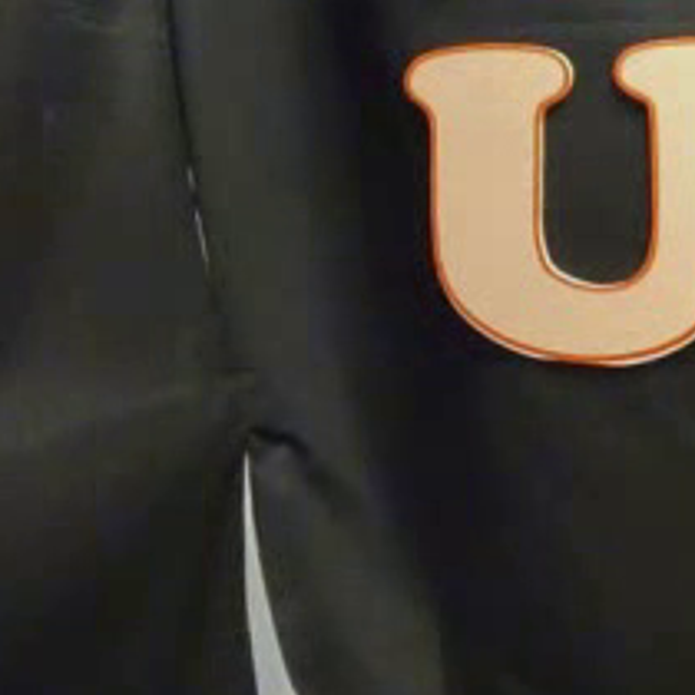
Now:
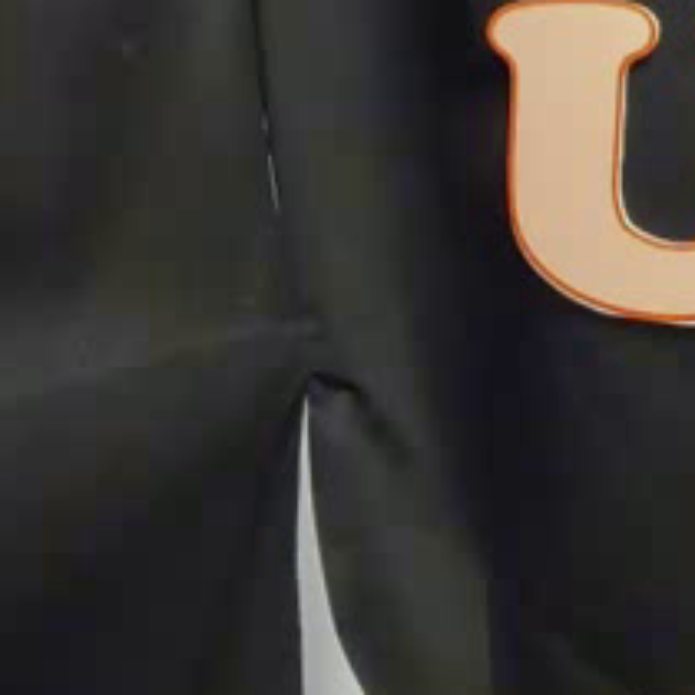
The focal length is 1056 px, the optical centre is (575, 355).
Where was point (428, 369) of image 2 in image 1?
[364, 418]
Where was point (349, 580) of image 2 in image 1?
[298, 629]
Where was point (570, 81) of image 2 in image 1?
[488, 128]
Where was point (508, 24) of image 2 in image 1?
[424, 75]
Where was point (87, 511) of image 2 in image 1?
[34, 571]
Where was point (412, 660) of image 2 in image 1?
out of view
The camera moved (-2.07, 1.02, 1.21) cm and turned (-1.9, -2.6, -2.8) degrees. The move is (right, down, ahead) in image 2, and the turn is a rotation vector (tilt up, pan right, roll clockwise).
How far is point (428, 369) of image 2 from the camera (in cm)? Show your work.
Same point in image 1: (364, 418)
Lens distortion: too large to triangulate
Estimated depth ≈ 106.2 cm
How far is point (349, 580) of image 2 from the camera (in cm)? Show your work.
Same point in image 1: (298, 629)
Lens distortion: too large to triangulate
Estimated depth ≈ 109.2 cm
